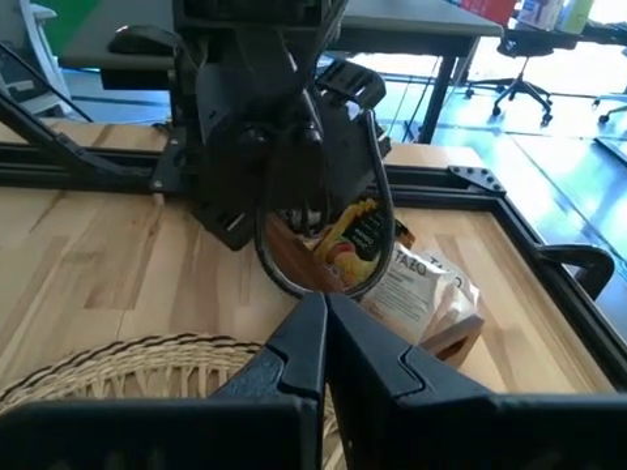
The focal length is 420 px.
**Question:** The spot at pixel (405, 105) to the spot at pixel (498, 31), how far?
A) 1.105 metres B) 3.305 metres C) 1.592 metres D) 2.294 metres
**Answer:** D) 2.294 metres

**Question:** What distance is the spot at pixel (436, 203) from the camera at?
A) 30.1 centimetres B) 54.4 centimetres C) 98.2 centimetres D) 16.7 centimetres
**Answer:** B) 54.4 centimetres

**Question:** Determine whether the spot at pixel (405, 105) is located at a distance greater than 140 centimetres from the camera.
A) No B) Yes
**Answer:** B) Yes

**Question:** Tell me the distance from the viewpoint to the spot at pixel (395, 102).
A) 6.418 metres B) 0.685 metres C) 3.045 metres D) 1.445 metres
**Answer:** C) 3.045 metres

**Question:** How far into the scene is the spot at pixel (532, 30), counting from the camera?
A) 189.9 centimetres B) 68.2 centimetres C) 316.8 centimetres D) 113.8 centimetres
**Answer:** A) 189.9 centimetres

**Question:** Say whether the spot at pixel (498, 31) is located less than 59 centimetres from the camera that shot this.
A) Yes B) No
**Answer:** B) No

